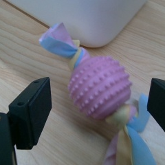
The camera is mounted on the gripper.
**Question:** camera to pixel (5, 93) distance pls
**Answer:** 16.6 cm

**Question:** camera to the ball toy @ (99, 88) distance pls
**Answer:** 11.3 cm

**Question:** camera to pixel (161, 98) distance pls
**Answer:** 8.4 cm

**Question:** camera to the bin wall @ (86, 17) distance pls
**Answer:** 14.3 cm

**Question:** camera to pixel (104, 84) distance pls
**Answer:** 11.3 cm

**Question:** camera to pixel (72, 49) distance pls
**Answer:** 12.8 cm

